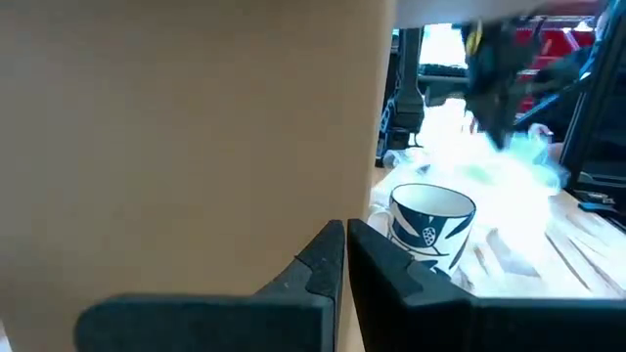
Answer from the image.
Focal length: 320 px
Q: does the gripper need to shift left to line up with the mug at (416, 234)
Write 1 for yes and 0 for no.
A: 0
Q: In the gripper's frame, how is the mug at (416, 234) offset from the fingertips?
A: right by 8.1 cm, down by 9.0 cm, forward by 15.9 cm
